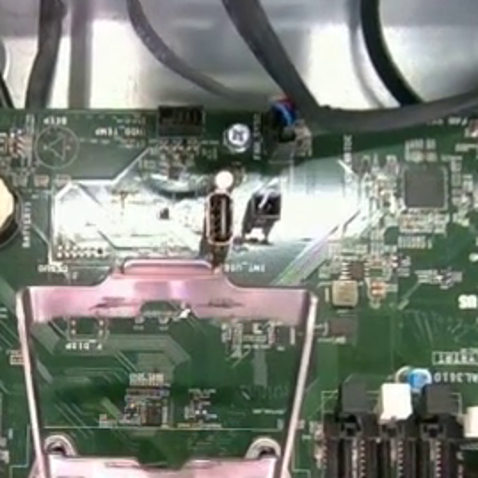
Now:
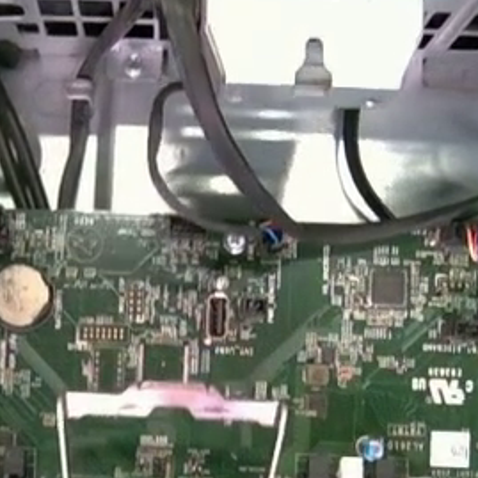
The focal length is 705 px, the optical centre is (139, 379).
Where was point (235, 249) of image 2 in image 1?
[238, 147]
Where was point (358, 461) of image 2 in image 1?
[403, 387]
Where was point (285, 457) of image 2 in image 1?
[309, 393]
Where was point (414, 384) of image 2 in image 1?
[463, 302]
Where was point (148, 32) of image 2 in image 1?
out of view
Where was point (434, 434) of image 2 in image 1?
out of view
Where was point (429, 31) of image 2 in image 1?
out of view
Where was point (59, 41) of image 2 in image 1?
out of view
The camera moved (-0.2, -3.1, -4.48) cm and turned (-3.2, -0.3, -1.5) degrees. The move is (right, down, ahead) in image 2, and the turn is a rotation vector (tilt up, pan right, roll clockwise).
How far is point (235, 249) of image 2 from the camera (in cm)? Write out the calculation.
Same point in image 1: (238, 147)
Lens distortion: small
Without the rotation = (238, 147) rotated by (3.2, 0.3, 1.5) degrees = (251, 105)
Parallax in y = 105 - 249 = -144 px
Pixels from centre = 105 - 379 = -274 px
Depth = (focal length × move down - pixels from centre × move ahead) / parallax = (705 × (-3.1) - (-274) × (-4.48)) / (-144) = (-2185.5 - 1227.52) / (-144) = -3413.02 / (-144) = 23.7 cm
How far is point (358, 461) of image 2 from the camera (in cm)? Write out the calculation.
Same point in image 1: (403, 387)
Lens distortion: small
Without the rotation = (403, 387) rotated by (3.2, 0.3, 1.5) degrees = (408, 355)
Parallax in y = 355 - 461 = -106 px
Pixels from centre = 355 - 379 = -24 px
Depth = (focal length × move down - pixels from centre × move ahead) / parallax = (705 × (-3.1) - (-24) × (-4.48)) / (-106) = (-2185.5 - 107.52) / (-106) = -2293.02 / (-106) = 21.6 cm
